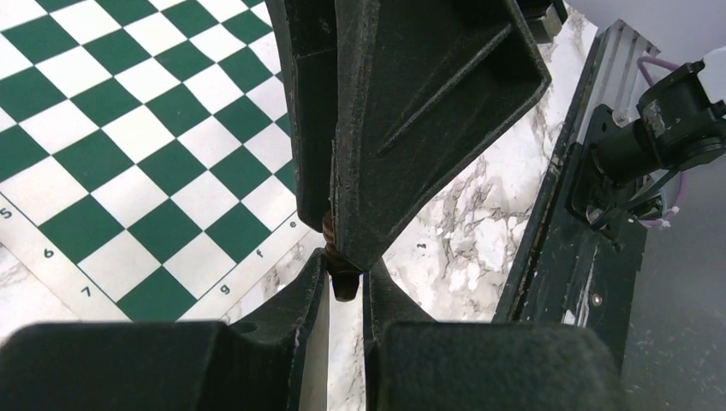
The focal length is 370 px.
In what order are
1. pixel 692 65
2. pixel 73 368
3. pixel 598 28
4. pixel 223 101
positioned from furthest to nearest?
pixel 598 28
pixel 692 65
pixel 223 101
pixel 73 368

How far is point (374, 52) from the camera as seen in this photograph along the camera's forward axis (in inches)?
3.66

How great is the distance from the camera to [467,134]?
0.112 m

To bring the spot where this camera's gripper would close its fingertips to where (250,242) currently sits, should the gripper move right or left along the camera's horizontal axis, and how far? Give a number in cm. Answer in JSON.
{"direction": "left", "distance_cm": 8.5}

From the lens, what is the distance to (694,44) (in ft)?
1.935

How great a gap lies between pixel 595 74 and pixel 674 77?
0.668ft

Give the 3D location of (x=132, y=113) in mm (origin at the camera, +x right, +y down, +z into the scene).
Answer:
(-189, -78, 297)

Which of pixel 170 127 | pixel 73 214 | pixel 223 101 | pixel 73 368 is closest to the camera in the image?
pixel 73 368

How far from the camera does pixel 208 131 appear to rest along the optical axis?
314 millimetres

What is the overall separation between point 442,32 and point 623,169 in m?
0.434

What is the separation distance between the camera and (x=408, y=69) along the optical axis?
9.9 cm

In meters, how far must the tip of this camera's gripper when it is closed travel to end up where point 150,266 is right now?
0.188

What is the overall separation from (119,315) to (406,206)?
0.770ft

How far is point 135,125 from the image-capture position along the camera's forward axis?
29.5 cm

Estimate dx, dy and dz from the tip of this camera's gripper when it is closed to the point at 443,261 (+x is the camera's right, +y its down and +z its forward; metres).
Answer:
(0.079, 0.030, 0.199)

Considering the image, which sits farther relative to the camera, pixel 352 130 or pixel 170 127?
pixel 170 127

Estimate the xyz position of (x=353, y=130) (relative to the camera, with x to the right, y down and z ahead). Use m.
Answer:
(-0.003, -0.021, 0.096)

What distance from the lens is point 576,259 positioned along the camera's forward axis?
1.324ft

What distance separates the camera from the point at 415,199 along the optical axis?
11.4 centimetres

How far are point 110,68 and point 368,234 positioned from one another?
12.31 inches

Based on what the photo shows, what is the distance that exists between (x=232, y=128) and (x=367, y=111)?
0.257 m

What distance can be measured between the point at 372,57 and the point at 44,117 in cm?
30.5

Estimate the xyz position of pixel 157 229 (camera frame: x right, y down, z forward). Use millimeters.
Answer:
(-156, 14, 274)

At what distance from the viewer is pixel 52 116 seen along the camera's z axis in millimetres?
276

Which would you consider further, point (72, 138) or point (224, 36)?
point (224, 36)

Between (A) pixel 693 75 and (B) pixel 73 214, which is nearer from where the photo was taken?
(B) pixel 73 214

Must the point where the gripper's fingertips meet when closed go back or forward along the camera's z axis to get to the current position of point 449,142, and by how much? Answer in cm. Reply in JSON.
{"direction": "back", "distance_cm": 3.7}
